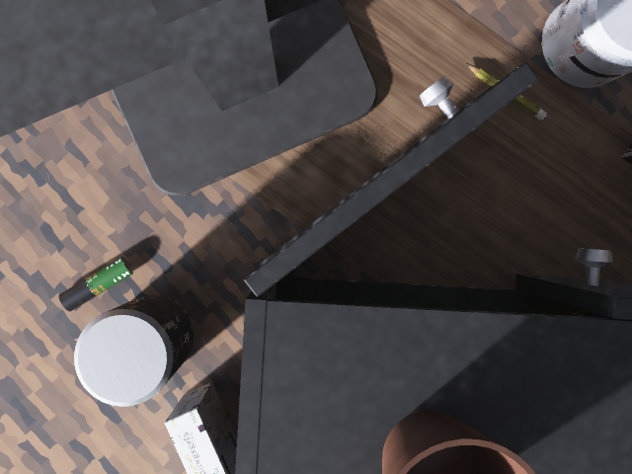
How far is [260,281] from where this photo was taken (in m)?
0.435

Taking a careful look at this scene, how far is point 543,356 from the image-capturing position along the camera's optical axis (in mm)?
440

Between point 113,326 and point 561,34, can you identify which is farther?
point 561,34

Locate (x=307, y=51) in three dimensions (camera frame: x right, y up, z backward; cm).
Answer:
(-0.7, 16.6, -62.9)

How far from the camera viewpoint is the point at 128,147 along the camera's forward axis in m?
0.638

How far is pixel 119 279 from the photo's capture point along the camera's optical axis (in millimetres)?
626

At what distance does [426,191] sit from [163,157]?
0.239 metres

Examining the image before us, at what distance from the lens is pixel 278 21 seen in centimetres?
62.8

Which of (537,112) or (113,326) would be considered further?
(537,112)

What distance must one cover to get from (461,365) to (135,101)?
0.373 metres

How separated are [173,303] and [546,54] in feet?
1.323

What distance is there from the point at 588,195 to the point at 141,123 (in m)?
0.412

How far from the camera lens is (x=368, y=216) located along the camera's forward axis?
0.643 meters

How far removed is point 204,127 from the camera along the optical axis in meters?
0.628

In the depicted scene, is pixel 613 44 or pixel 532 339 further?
pixel 613 44

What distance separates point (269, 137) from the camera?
0.630 m

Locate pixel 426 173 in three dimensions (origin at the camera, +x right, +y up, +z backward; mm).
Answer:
(101, 59, -643)

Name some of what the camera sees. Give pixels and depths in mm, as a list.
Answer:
- battery (96, 284): 621 mm
- can (133, 350): 531 mm
- box (202, 433): 551 mm
- pencil (518, 101): 636 mm
